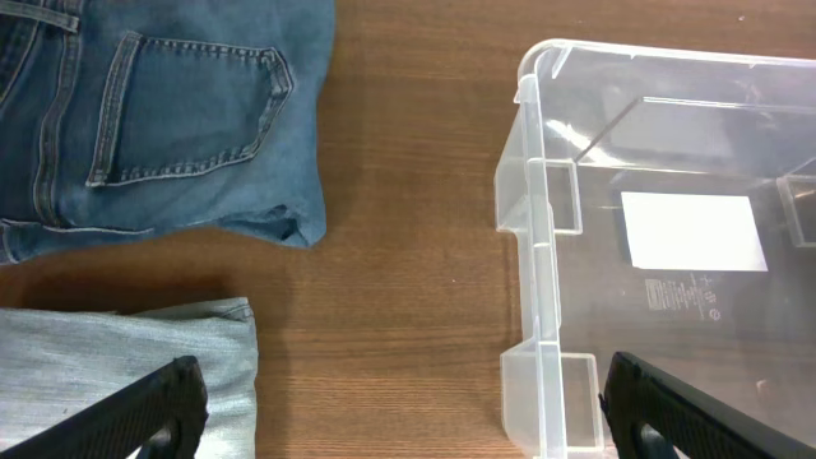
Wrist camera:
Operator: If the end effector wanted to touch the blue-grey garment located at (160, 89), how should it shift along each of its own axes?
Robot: 21 cm to the left / 3 cm up / 29 cm forward
